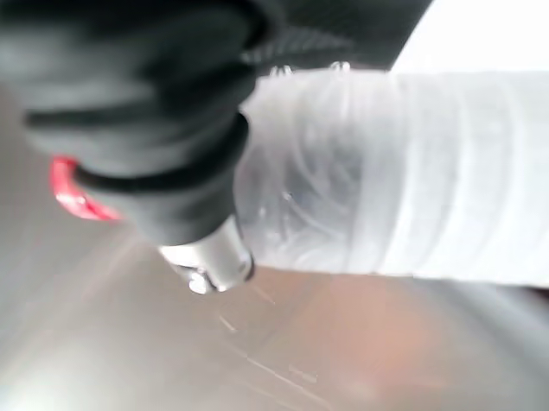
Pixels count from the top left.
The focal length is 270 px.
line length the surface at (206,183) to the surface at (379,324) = 245 mm.
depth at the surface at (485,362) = 218 mm.
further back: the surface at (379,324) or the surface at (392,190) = The surface at (379,324).
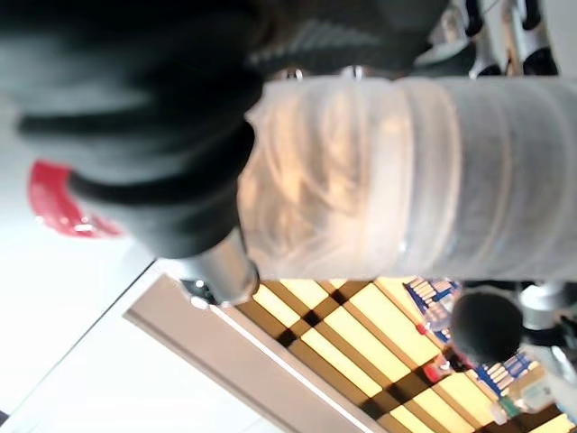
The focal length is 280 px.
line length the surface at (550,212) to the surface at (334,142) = 81 mm.
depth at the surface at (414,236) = 107 mm.
